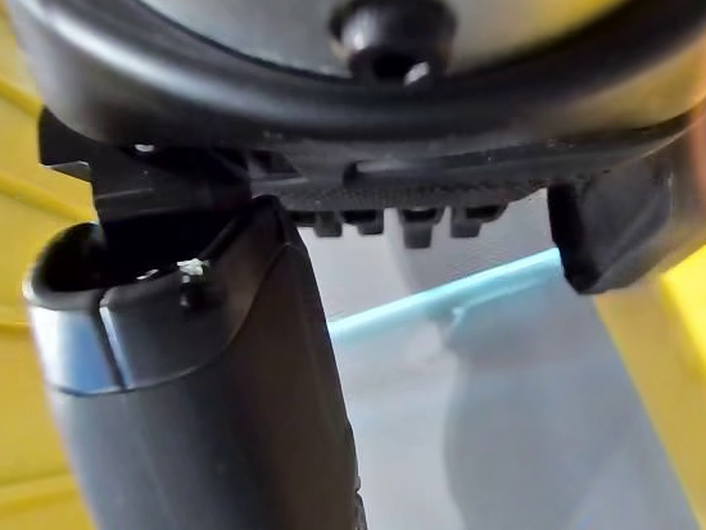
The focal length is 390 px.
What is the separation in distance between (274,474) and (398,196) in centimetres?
5.7

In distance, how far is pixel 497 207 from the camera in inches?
3.77

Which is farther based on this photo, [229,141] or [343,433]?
[343,433]

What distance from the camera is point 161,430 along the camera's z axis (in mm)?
51

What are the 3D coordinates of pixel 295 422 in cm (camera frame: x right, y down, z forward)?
(-1.0, 2.8, 6.7)

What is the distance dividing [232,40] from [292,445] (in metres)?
0.063

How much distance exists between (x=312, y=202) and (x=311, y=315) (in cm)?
2.7

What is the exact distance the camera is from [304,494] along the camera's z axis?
2.65 inches

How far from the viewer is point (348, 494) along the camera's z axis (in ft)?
0.272

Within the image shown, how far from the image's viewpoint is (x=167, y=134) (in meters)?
0.059

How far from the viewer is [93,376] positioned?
0.051 m

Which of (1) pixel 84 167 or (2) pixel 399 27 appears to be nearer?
(2) pixel 399 27

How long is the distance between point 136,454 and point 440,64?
2.65 inches

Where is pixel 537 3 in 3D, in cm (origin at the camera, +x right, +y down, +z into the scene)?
(2.3, -3.3, 4.8)

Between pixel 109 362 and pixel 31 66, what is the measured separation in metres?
0.046

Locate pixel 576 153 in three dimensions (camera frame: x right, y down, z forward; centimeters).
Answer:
(3.7, -1.8, 6.3)

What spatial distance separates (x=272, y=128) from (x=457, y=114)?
27 mm

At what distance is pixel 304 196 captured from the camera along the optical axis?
8.4 centimetres

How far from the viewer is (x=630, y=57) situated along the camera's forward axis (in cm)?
5.1

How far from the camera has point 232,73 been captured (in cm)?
5.1
